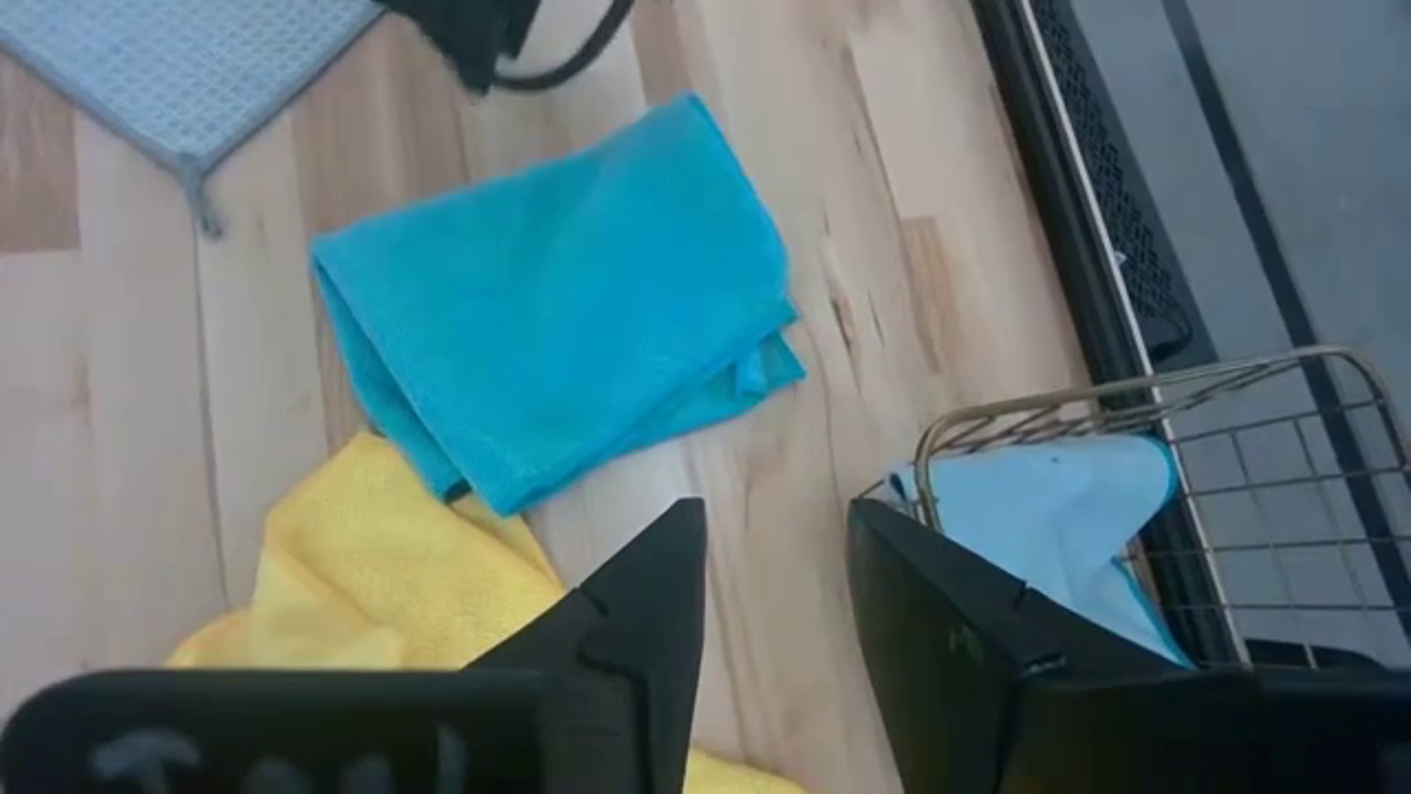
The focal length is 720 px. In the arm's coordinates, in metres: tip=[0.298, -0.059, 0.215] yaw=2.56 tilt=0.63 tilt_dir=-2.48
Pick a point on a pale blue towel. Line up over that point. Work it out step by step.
Pale blue towel: pixel (1054, 506)
Where the gripper would land: (616, 555)
Gap right in the image ≈ 0.185 m
Gap up in the image ≈ 0.020 m
Image right, in the arm's axes = (cos(yaw), sin(yaw)) = (cos(2.56), sin(2.56)) = (-0.836, 0.549)
Image up, in the arm's axes = (-sin(yaw), cos(yaw)) = (-0.549, -0.836)
Move = gap right * image right + gap up * image up = 0.185 * (-0.836, 0.549) + 0.020 * (-0.549, -0.836) = (-0.166, 0.085) m
New position = tip + move = (0.298, -0.059) + (-0.166, 0.085) = (0.132, 0.026) m
Length of the move = sqrt((-0.166)^2 + 0.085^2) = 0.186 m
Already lined up (within 0.02 m)? 0.186 >= 0.02, so no
